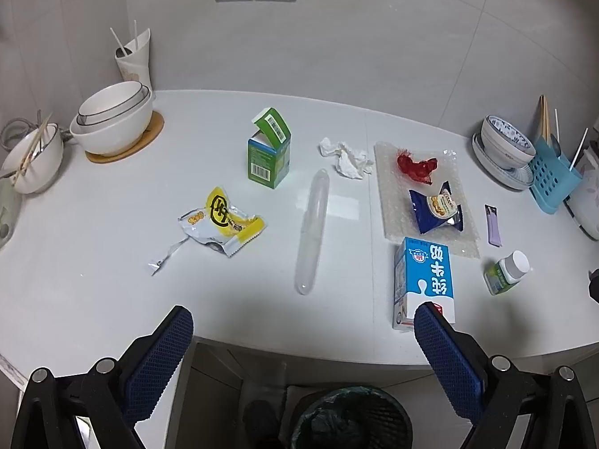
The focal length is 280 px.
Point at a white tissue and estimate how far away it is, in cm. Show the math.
Position in the image: (353, 163)
Endpoints: (319, 149), (372, 171)
Span in the image = sqrt((372 - 319)**2 + (171 - 149)**2) = 57 px
True span ~ 9.8 cm
Depth = focal length * true span / span in the image = 280 * 9.8 / 57 = 48.1 cm
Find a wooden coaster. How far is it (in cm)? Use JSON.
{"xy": [154, 127], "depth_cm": 48.1}
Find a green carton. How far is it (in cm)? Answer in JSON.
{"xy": [269, 147], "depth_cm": 35.0}
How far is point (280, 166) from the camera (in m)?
0.39
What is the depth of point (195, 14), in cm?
42.4
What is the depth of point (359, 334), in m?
0.29
